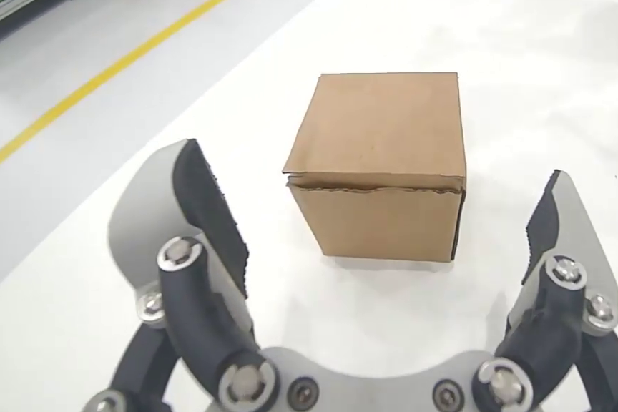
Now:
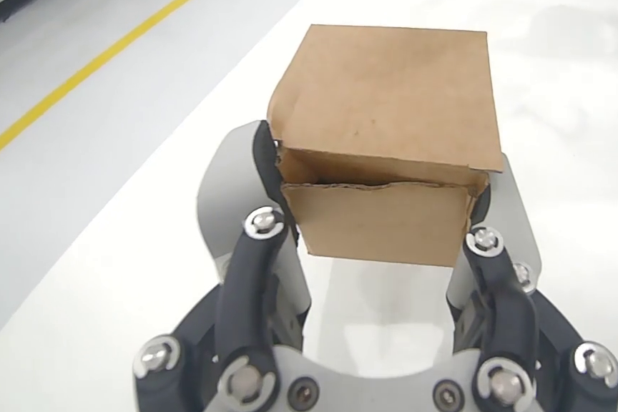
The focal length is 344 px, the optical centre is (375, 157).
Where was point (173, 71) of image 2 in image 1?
[219, 56]
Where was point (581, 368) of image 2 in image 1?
on the gripper
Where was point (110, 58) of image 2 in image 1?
[163, 40]
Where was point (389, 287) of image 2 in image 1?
[378, 305]
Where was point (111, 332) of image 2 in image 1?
[92, 312]
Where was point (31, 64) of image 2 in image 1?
[92, 41]
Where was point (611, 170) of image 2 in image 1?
out of view
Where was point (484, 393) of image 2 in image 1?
on the gripper
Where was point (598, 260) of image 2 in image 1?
out of view
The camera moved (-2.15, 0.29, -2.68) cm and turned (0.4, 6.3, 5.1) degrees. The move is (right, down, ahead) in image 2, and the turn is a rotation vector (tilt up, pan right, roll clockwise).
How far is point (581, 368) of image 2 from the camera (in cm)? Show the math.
Match in image 1: it moves with the camera, so can't triangulate
Estimated depth ≈ 7.0 cm
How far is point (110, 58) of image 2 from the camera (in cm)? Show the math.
Match in image 1: (163, 40)
Lens distortion: too large to triangulate
Estimated depth ≈ 163.5 cm
